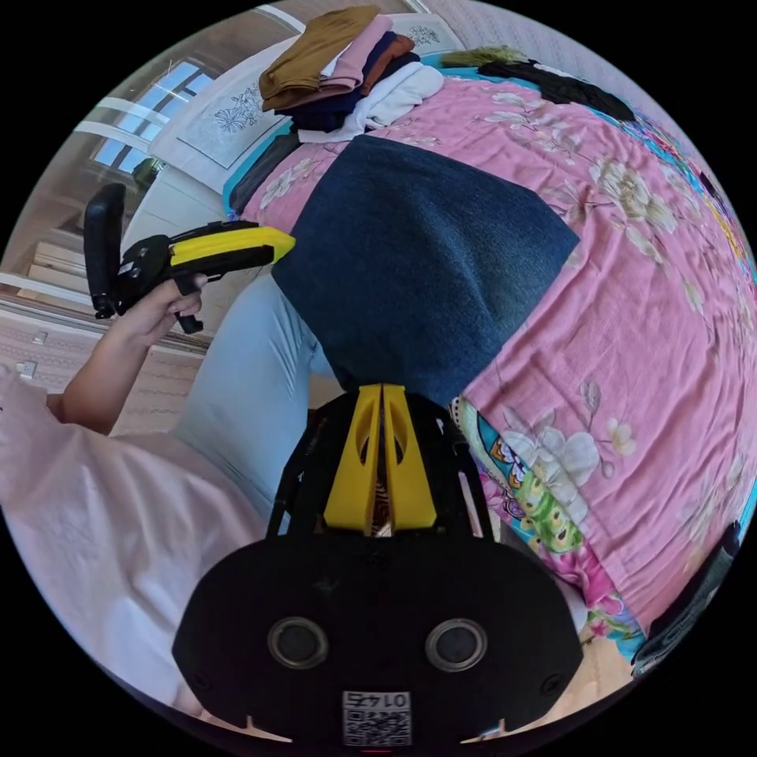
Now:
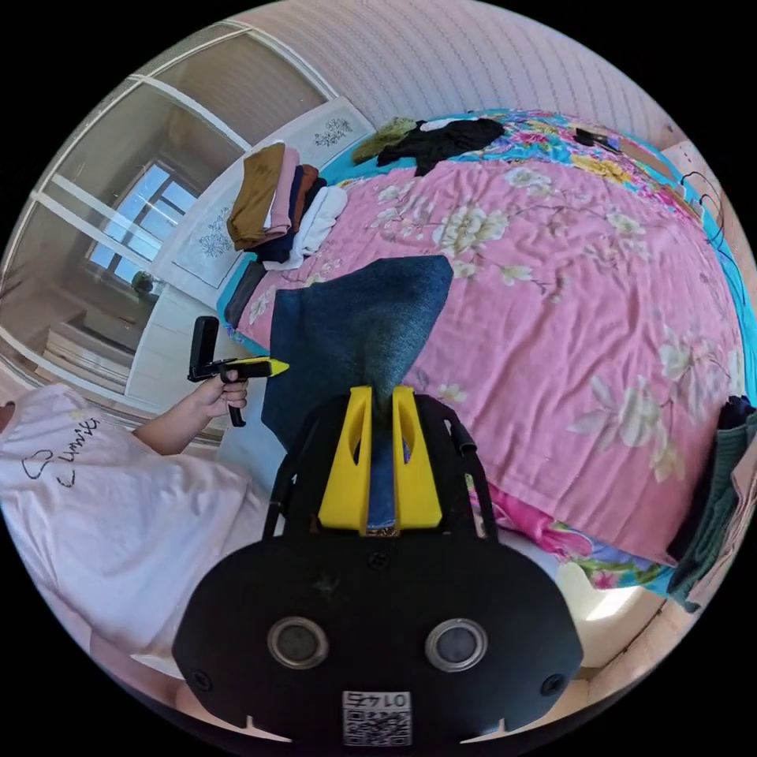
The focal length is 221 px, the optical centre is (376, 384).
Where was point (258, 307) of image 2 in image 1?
[277, 186]
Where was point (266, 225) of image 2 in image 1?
[326, 72]
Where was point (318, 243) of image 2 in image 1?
[392, 117]
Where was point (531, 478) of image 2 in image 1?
[628, 558]
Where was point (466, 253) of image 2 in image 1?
[641, 225]
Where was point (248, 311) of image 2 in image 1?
[262, 193]
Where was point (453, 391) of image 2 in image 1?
[622, 434]
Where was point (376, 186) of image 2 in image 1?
[486, 87]
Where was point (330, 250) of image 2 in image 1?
[414, 127]
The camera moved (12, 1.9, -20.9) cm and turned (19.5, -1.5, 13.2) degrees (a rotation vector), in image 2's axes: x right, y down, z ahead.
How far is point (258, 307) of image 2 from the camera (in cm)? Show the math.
In image 1: (277, 186)
Lens distortion: too large to triangulate
Estimated depth ≈ 74.8 cm
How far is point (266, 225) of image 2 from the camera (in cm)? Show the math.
In image 1: (326, 72)
Lens distortion: too large to triangulate
Estimated depth ≈ 50.2 cm
